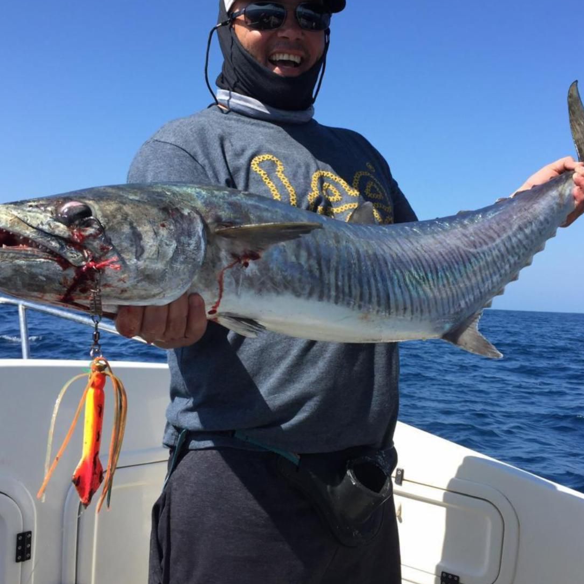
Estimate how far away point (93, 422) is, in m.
0.70
